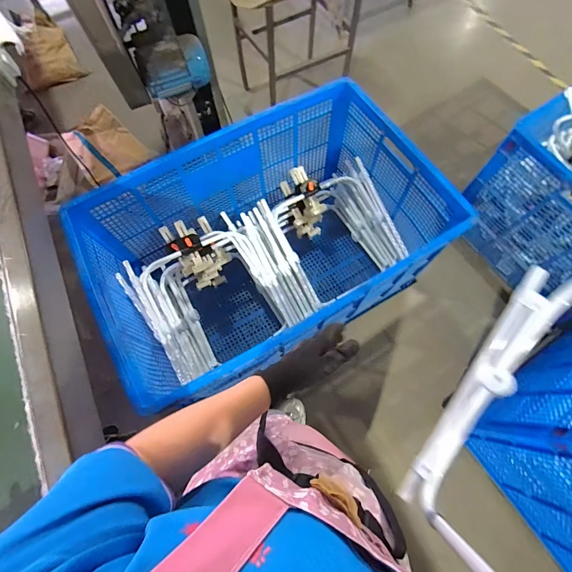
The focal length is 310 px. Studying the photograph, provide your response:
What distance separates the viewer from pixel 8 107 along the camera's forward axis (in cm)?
85.2

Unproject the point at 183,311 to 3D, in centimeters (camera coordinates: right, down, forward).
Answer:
(-40.8, 10.3, 124.0)

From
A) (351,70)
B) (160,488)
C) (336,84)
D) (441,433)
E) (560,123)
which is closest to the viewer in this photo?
(160,488)

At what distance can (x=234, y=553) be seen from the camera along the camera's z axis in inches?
6.97

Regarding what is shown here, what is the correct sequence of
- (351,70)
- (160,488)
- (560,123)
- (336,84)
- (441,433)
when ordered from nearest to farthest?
(160,488)
(441,433)
(336,84)
(560,123)
(351,70)

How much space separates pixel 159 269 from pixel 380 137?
975mm

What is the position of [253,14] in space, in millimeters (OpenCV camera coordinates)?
(-176, -1477, 1685)

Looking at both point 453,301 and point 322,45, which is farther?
point 322,45

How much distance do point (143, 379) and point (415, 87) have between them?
2.33 metres

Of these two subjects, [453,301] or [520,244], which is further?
[453,301]

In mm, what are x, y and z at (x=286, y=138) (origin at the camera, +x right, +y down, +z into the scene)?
(1, -583, 1223)

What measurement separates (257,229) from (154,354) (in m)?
0.59

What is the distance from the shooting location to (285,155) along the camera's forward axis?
1.31m

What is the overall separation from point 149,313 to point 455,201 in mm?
1038

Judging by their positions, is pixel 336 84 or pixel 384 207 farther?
pixel 384 207

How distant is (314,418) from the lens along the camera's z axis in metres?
1.31

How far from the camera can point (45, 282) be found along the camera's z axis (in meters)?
0.65

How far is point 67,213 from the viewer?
934mm

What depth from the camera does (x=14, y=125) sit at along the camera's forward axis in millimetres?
836

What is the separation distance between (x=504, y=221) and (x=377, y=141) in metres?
0.67

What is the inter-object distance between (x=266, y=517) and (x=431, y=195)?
1074 millimetres

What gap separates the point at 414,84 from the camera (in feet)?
6.68

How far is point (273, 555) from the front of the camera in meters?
0.18
